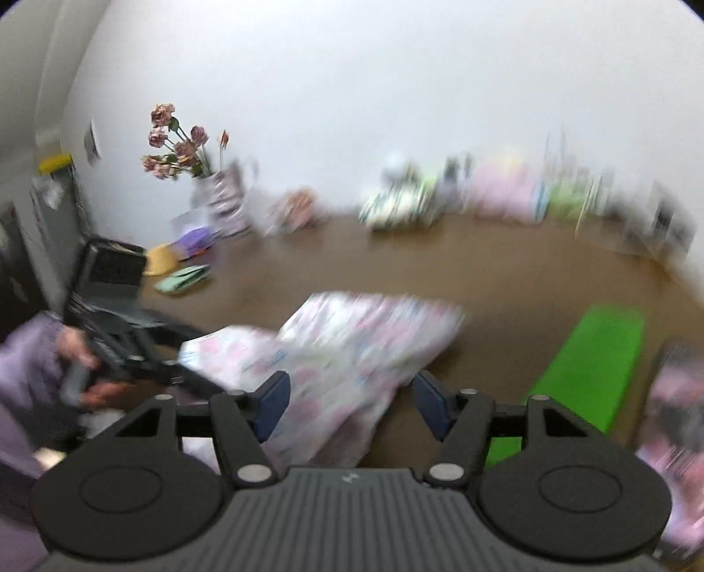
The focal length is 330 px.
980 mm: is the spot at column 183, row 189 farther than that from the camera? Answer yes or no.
Yes.
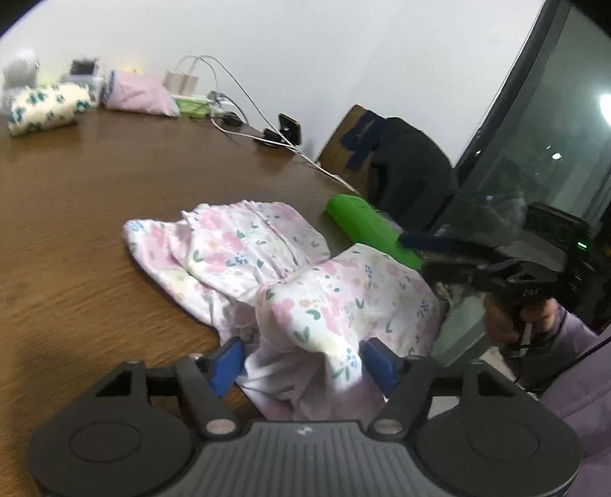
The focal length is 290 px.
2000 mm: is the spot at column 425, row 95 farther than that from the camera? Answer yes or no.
No.
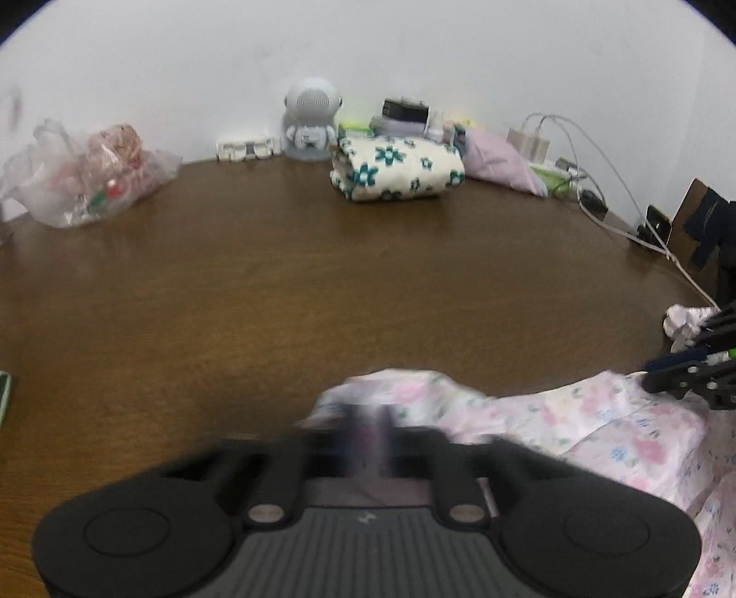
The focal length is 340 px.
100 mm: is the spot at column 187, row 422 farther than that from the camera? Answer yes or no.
Yes.
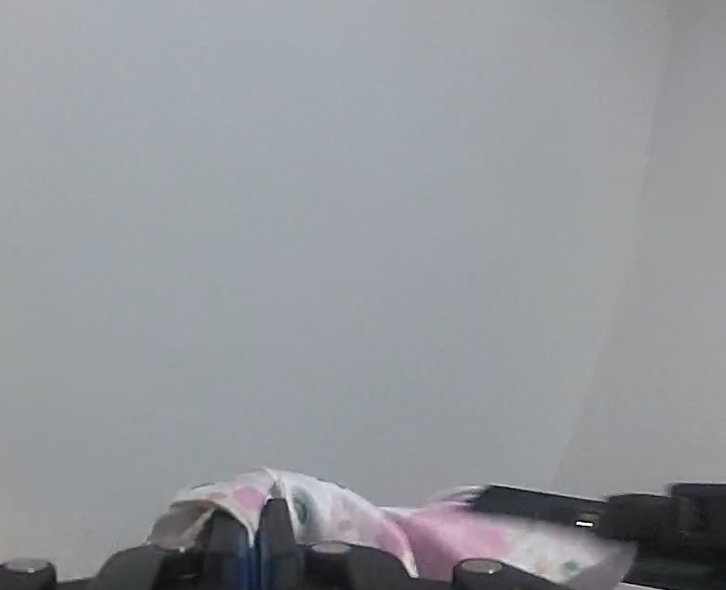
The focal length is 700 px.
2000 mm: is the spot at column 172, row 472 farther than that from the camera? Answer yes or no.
No.
